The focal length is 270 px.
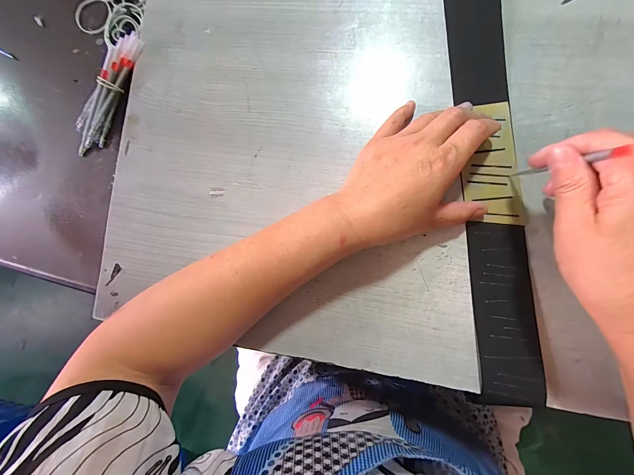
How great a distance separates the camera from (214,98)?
290 mm

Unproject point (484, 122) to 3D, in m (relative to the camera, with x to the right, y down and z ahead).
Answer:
(0.131, -0.090, 0.210)

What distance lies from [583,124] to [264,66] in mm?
311

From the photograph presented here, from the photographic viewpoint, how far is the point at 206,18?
0.29m

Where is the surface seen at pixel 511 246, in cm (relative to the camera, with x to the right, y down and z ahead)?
(17.8, 0.9, 24.6)

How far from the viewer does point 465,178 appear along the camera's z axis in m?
0.25

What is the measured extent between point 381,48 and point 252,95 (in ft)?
0.46

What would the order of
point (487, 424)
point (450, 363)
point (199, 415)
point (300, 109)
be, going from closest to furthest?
point (450, 363), point (300, 109), point (487, 424), point (199, 415)

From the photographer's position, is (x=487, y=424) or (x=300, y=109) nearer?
(x=300, y=109)

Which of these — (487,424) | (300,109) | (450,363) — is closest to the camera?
(450,363)

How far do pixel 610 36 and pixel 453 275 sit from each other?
265 mm

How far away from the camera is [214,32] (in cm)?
29.4

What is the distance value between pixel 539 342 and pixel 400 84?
0.27 meters

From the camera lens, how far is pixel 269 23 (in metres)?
0.29

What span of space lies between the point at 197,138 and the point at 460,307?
0.32 meters

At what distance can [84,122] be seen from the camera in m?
0.29

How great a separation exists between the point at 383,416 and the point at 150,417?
24.1 cm

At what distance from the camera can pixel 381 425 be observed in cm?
29.4

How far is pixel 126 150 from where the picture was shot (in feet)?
0.97

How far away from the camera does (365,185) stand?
0.724 feet

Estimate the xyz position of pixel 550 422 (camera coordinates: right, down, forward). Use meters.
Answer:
(0.781, 0.620, 0.900)

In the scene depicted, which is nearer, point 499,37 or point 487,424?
point 499,37
